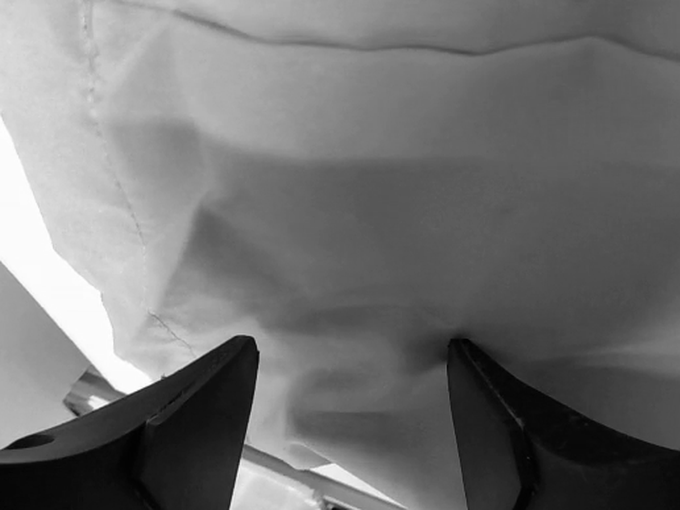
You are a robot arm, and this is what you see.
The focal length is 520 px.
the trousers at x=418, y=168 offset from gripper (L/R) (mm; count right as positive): 15
